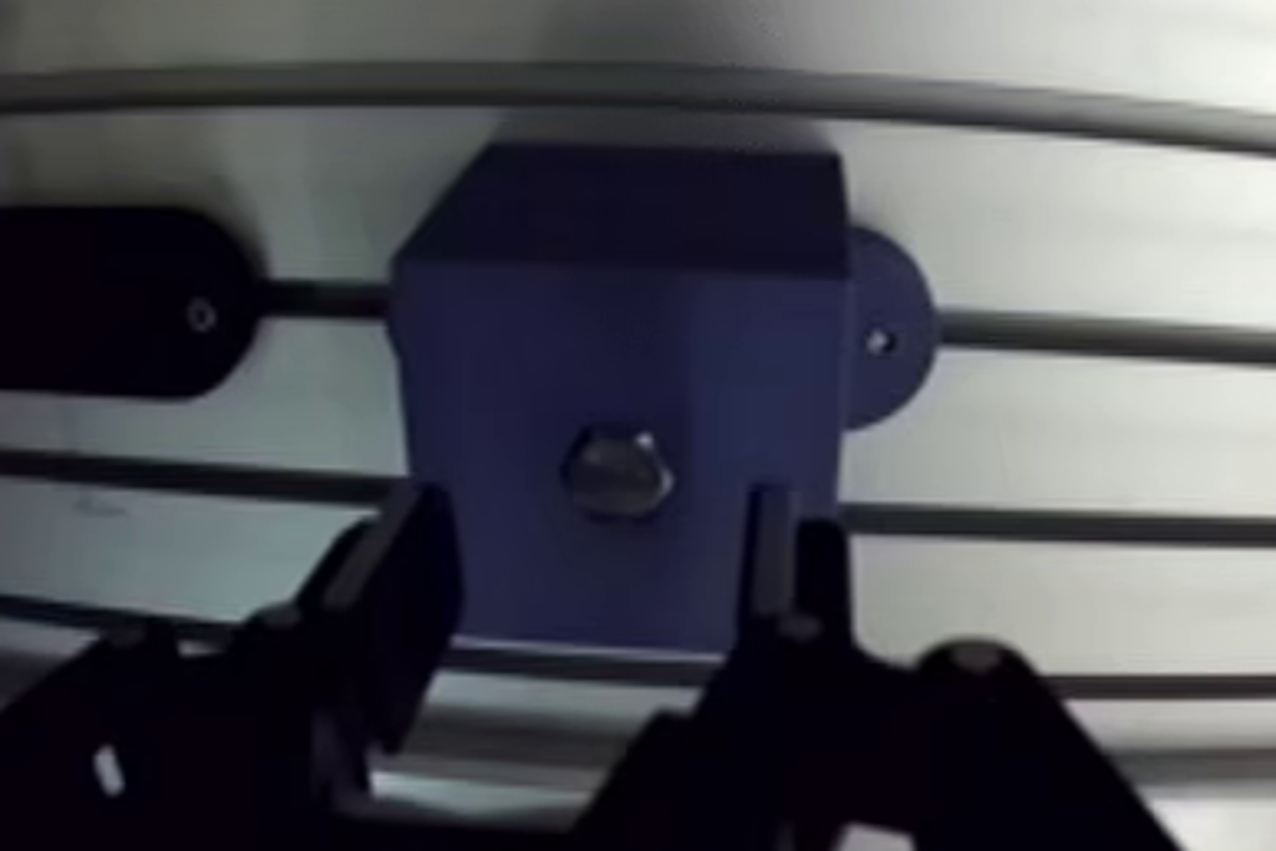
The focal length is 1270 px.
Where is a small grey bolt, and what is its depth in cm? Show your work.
Position in the image: (618, 476)
Opposite edges: (562, 474), (670, 474)
Apparent span = 670 − 562 = 108 px
True span ≈ 1.8 cm
Depth = focal length × true span ÷ apparent span = 1270 × 1.8 ÷ 108 = 21.2 cm
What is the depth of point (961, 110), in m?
0.259
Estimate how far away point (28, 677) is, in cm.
32.1
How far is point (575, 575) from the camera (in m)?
0.220
